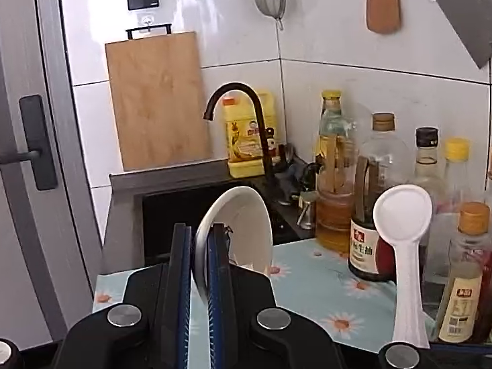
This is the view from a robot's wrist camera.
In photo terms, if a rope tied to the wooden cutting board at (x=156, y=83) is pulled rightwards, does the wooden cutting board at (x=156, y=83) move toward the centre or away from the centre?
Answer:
toward the centre
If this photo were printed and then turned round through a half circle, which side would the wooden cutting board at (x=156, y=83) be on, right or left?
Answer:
right
